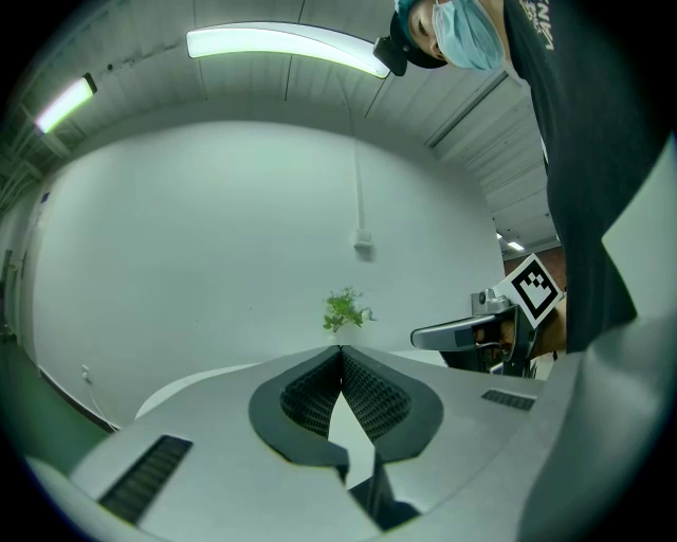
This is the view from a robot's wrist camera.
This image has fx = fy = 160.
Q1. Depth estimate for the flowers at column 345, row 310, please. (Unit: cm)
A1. 65.2 cm.

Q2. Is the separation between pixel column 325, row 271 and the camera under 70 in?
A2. Yes.

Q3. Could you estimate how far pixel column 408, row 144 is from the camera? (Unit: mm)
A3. 1351 mm.

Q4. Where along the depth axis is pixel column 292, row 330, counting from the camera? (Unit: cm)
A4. 67.8 cm.

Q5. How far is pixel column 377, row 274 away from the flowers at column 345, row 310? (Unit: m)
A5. 0.323 m.

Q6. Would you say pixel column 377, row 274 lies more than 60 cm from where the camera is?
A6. Yes.

